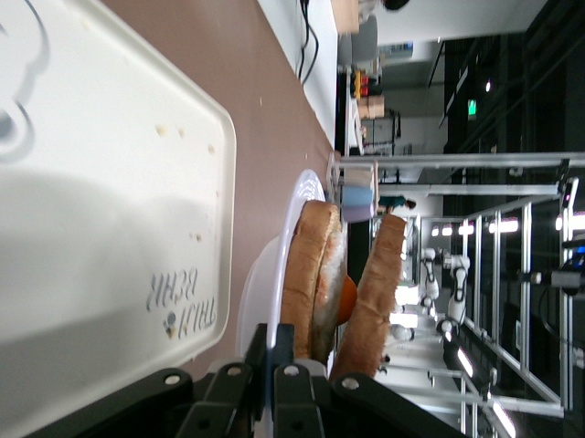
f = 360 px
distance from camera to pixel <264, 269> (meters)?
Pixel <264, 269> sits about 0.199 meters away.
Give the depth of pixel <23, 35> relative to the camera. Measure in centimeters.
Looks like 18.9 centimeters.
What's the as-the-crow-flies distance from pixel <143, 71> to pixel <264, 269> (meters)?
I'd say 0.200 meters.
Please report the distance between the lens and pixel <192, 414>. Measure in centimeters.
Estimated at 8.9 centimeters.
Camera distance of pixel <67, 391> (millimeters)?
221 millimeters.
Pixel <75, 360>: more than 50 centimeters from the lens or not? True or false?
False
